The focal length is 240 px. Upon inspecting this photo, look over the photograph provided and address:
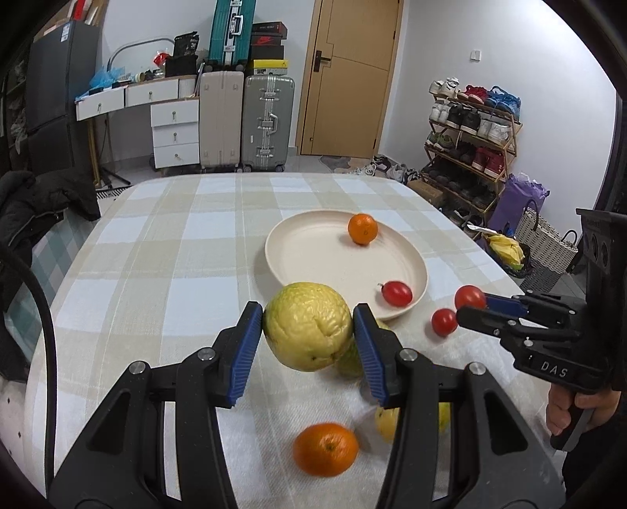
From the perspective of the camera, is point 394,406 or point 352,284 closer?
point 394,406

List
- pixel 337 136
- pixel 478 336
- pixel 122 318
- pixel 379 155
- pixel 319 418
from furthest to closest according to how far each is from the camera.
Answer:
1. pixel 379 155
2. pixel 337 136
3. pixel 478 336
4. pixel 122 318
5. pixel 319 418

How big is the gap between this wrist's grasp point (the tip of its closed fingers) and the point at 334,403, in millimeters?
96

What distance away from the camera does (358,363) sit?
0.529 ft

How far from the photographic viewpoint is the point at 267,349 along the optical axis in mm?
192

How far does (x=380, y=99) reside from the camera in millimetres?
2251

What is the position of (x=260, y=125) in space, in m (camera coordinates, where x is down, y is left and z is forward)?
(-0.854, 0.336, 1.551)

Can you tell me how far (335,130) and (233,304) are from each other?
2.50 m

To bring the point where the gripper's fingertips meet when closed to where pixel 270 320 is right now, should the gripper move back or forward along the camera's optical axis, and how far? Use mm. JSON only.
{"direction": "back", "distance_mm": 21}

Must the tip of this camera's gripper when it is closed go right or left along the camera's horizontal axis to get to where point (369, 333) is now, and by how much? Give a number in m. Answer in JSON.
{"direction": "right", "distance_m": 0.027}

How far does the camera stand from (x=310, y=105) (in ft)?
6.87

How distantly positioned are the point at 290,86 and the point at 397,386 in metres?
1.81

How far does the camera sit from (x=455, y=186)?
1.45 metres

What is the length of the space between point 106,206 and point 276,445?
5.705 ft

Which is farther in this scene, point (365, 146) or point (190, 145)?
point (365, 146)

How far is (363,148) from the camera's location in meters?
2.58

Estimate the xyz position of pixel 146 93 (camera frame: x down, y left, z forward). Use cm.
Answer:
(-103.9, 109.8, 112.5)

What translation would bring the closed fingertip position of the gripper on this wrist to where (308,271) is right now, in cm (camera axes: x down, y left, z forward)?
(-0.4, -0.2, 14.7)

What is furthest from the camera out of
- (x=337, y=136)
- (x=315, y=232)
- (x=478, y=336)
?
(x=337, y=136)

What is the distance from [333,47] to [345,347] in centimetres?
257.0

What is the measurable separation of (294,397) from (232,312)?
10.2cm

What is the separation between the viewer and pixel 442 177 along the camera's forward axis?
5.066ft

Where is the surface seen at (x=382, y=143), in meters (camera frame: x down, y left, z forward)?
(-1.221, -0.906, 2.619)

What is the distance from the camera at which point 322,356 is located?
0.334ft

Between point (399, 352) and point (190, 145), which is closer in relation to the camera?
point (399, 352)

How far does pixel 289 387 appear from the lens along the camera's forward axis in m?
0.17

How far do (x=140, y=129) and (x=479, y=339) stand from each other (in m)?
2.48
